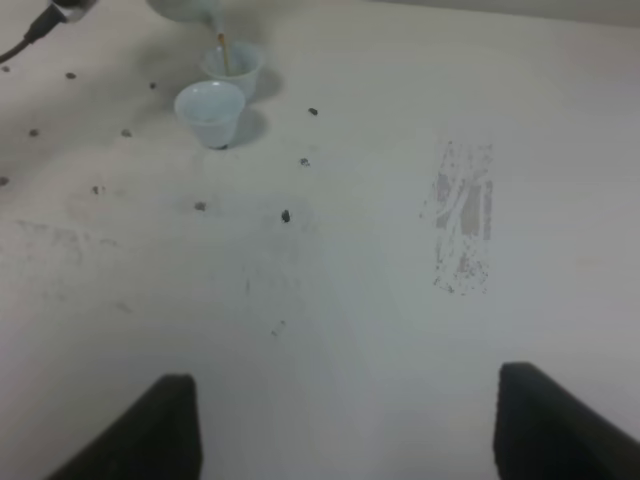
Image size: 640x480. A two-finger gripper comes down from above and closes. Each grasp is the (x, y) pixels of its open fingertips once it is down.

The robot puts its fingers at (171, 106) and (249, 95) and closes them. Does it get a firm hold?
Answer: No

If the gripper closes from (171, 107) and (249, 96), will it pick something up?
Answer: No

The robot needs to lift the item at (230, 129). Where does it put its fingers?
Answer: [[169, 130], [258, 117]]

